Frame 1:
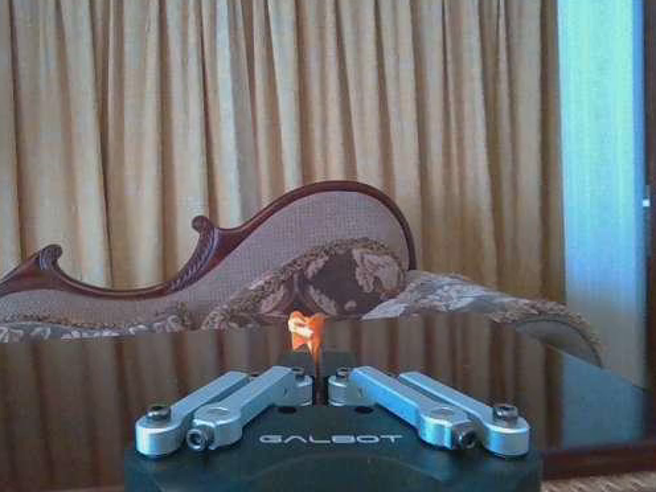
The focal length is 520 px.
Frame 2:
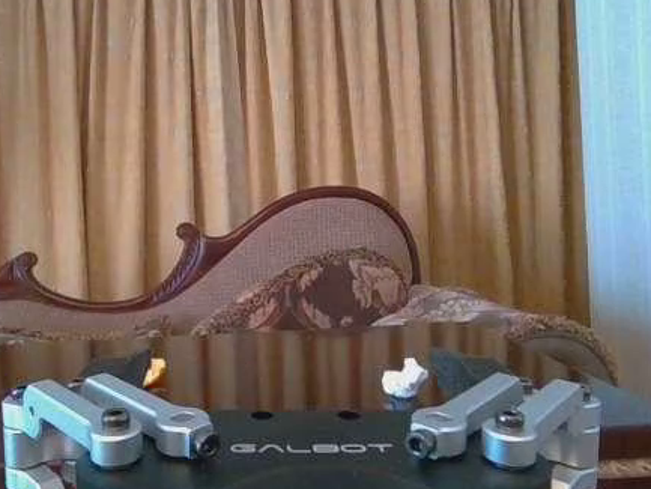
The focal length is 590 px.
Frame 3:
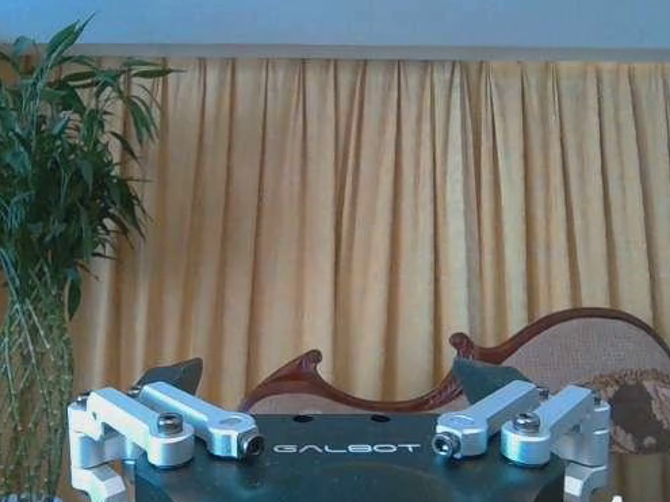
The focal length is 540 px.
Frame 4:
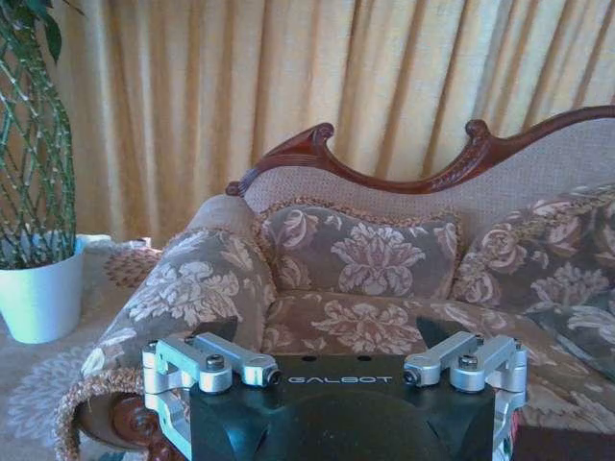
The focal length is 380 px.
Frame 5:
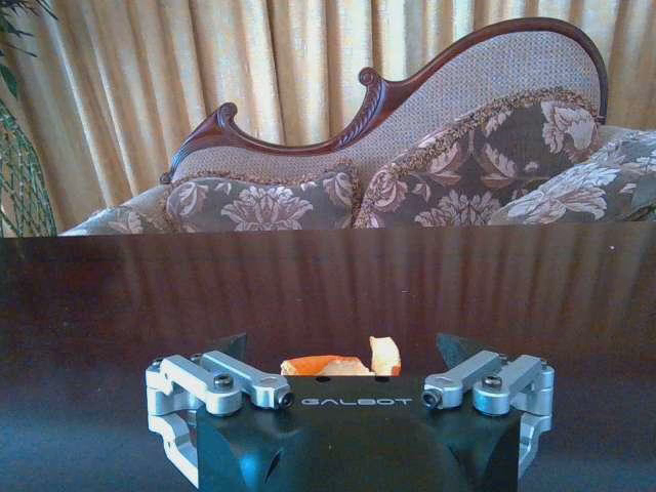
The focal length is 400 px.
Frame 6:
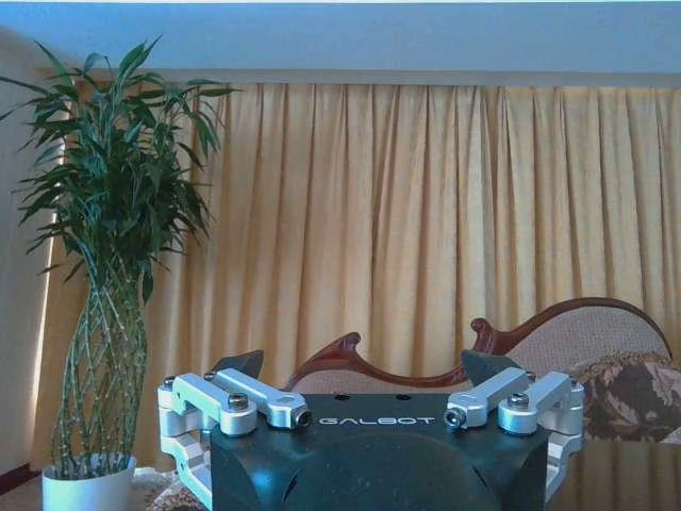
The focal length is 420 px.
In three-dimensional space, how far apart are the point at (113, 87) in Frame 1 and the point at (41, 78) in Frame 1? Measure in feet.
1.1 feet
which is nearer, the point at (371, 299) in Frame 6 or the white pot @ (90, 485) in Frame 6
The white pot @ (90, 485) in Frame 6
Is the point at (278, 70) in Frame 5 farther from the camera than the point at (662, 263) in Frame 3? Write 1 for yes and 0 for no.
0
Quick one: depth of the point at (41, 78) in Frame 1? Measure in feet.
7.5 feet
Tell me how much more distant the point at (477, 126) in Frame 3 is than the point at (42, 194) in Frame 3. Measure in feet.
3.1 feet
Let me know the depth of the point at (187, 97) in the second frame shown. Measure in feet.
8.2 feet
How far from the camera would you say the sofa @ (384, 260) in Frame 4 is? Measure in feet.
4.1 feet
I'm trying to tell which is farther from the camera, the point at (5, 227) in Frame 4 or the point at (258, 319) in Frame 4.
The point at (5, 227) in Frame 4
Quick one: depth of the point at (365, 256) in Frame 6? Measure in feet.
7.8 feet
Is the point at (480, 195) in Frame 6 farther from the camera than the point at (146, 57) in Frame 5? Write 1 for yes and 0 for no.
1
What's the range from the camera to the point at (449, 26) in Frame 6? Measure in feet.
6.1 feet
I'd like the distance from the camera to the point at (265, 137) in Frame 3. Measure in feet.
8.8 feet
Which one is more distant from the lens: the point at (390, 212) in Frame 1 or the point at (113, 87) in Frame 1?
The point at (113, 87) in Frame 1
